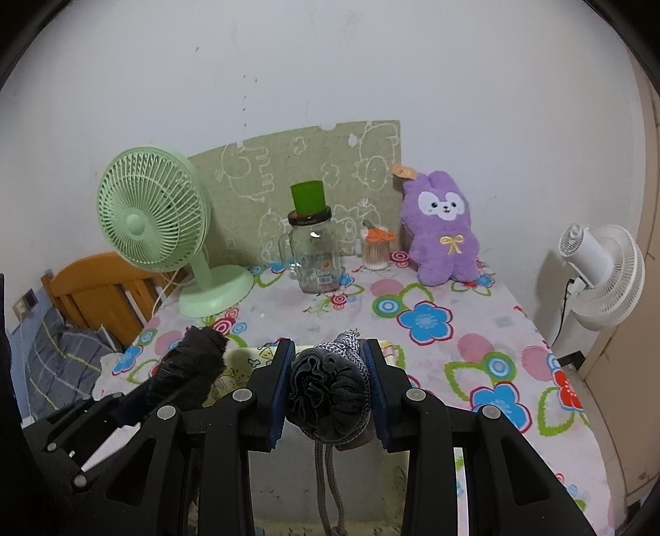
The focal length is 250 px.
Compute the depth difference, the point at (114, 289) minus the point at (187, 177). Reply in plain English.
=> The point at (114, 289) is 32.4 centimeters farther back.
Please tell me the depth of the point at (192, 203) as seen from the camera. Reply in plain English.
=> The point at (192, 203) sits about 31.1 centimeters away.
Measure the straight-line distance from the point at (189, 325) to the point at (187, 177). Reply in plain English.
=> 26.4 centimeters or so.
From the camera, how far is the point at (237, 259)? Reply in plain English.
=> 58.3 centimeters or so.
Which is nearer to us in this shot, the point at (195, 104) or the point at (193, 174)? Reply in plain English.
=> It's the point at (193, 174).
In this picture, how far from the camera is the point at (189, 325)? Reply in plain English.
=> Depth: 41.6 centimeters.
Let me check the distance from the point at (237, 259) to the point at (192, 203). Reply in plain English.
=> About 28.0 centimeters, straight-line.
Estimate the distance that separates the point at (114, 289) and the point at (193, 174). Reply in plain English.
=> The distance is about 62.6 centimeters.
